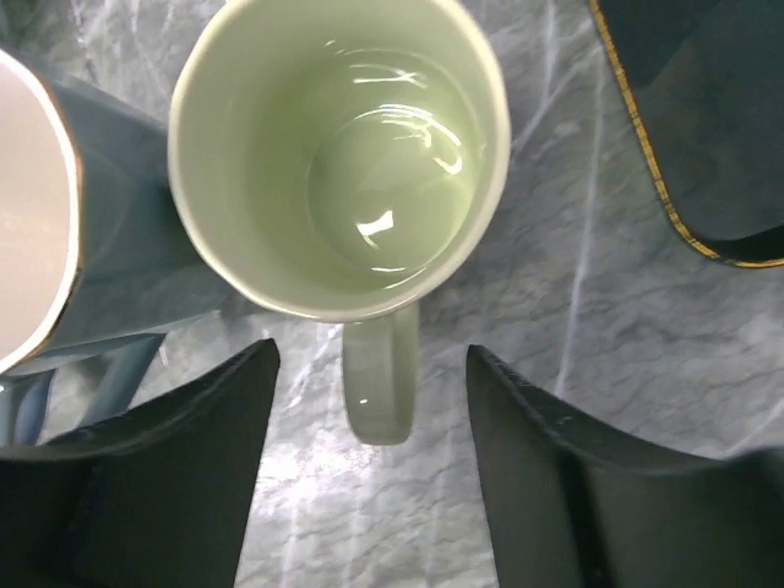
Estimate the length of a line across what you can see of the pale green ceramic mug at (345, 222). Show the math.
Actual span ~ 7.7 cm
Endpoints: (183, 222), (488, 222)
Span in the image = 488 - 183 = 305 px
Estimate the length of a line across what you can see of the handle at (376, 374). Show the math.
Actual span ~ 2.2 cm
Endpoints: (343, 374), (417, 374)
Span in the image = 417 - 343 = 74 px
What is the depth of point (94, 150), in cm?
10.8
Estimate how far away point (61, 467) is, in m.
0.054
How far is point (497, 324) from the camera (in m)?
0.199
